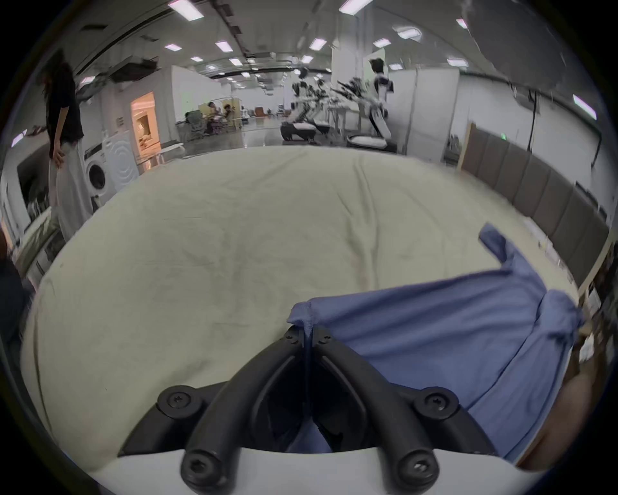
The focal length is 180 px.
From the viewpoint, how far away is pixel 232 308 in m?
0.166

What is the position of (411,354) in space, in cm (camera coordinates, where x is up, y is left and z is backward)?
(-9.6, -9.3, -13.2)

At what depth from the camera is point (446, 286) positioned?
0.589 feet

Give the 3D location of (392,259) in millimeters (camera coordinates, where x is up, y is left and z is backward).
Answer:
(-15, -112, -229)

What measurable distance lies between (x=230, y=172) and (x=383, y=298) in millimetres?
511

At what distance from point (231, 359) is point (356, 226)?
0.243m

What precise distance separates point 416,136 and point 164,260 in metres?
3.710

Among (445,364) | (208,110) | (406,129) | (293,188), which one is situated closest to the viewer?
(445,364)

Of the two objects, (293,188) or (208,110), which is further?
(208,110)

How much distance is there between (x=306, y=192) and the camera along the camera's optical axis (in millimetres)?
366

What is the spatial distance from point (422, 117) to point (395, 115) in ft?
2.841

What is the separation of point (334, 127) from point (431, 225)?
482.3cm

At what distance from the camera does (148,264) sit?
7.87 inches

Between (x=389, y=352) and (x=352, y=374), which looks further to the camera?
(x=389, y=352)

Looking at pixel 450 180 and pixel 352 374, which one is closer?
pixel 352 374

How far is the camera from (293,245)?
0.242 metres

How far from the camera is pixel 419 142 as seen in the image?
249.0cm

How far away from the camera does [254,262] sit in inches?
8.44

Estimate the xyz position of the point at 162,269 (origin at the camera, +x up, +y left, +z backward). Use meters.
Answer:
(-0.028, 0.200, -0.196)

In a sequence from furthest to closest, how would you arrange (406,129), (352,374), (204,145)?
(204,145) > (406,129) > (352,374)

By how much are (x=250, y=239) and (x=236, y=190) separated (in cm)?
19.1

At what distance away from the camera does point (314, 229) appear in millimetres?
270

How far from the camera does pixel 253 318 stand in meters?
0.161
